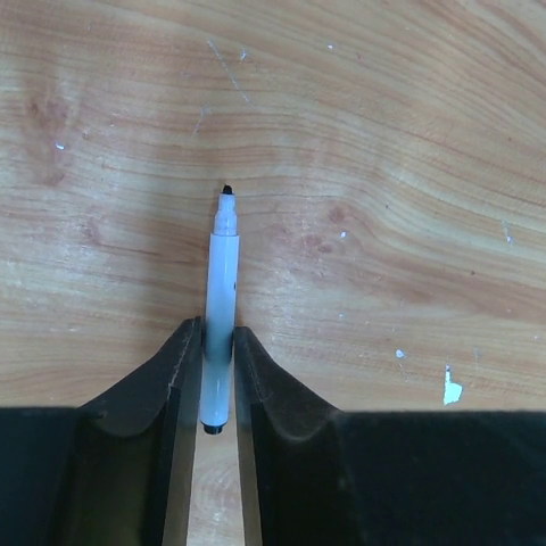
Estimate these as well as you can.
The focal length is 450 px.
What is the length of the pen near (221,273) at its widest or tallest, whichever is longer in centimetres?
8.7 centimeters.
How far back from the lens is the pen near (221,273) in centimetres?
14.0 centimeters.
